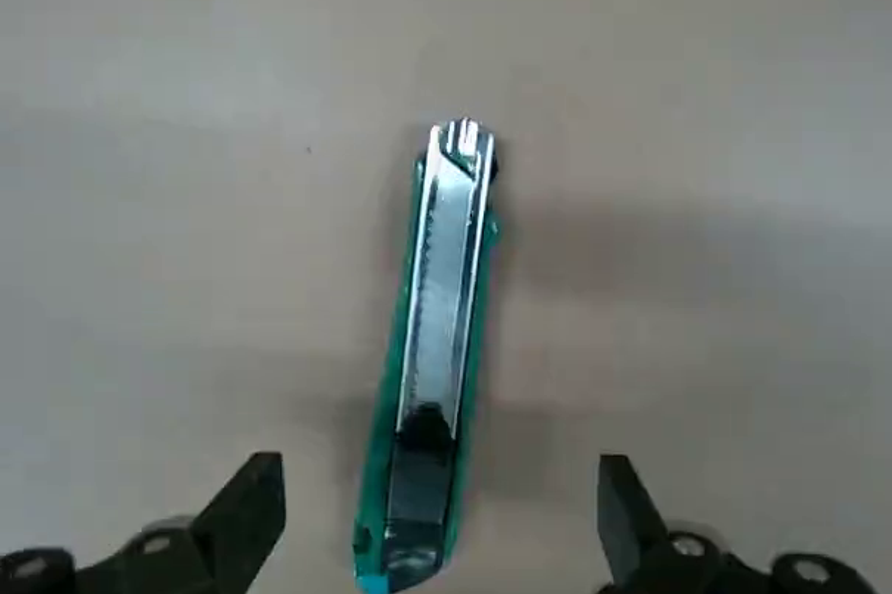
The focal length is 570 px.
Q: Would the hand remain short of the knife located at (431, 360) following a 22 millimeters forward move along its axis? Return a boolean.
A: true
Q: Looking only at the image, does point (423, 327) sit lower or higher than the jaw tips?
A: higher
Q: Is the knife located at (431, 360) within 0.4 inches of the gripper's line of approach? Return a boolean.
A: false
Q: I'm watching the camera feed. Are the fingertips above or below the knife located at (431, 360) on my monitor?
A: below
